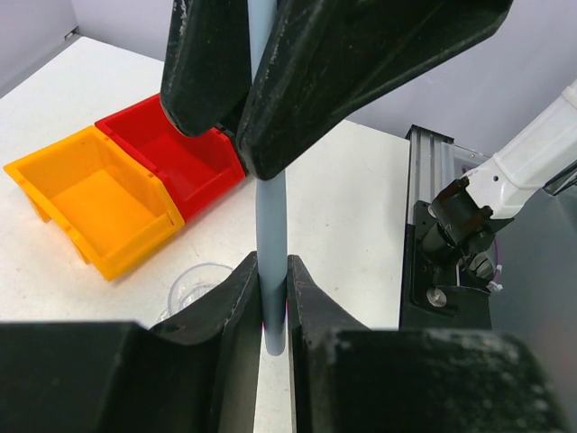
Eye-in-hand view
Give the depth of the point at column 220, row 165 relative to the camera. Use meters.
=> 0.548 meters
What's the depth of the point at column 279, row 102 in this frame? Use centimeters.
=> 6.7 centimeters
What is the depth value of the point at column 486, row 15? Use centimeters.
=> 8.9 centimeters
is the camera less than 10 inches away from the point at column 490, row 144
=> no
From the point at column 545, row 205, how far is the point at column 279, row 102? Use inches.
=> 31.4 inches
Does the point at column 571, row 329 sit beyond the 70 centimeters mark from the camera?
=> no
